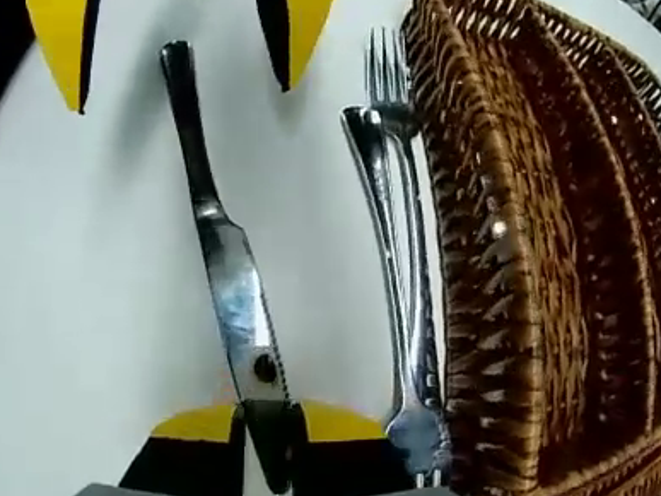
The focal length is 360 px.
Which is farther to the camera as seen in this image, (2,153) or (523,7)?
(523,7)

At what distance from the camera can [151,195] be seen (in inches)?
5.41

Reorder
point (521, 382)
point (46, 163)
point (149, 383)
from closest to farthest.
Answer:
point (521, 382) < point (149, 383) < point (46, 163)

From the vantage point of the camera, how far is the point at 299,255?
0.14 metres

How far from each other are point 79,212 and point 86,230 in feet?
0.03

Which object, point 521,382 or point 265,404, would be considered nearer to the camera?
point 521,382

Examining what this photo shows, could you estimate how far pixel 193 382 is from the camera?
117 mm

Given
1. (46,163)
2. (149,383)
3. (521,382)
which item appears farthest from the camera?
(46,163)

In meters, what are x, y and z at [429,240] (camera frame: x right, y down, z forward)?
(0.043, -0.003, 0.150)

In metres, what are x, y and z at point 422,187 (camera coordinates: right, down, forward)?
(0.042, -0.027, 0.158)

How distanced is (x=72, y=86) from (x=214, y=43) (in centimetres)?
11.2

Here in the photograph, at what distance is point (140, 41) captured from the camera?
6.59 inches

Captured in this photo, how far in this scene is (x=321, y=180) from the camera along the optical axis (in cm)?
15.2

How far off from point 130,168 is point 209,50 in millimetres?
84

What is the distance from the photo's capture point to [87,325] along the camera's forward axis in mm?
115

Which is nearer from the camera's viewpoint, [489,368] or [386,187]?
[489,368]

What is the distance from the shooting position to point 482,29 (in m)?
0.20

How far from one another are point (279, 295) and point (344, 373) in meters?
0.04

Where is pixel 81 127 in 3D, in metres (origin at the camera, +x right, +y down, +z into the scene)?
(-0.124, -0.063, 0.143)

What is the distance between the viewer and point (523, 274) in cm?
9.7

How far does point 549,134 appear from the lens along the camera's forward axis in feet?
0.58

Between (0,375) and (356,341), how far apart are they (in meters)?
0.15

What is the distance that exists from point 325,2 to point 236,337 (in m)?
0.13
